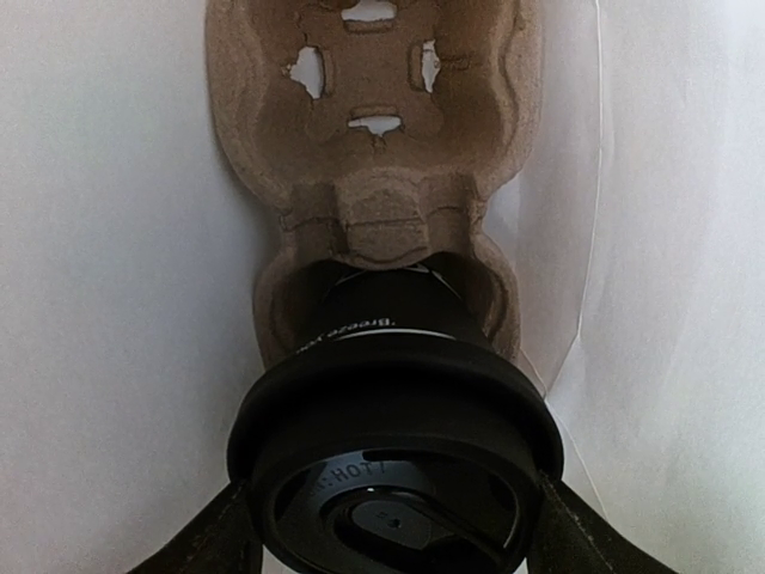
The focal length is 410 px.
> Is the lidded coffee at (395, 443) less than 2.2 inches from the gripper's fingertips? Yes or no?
Yes
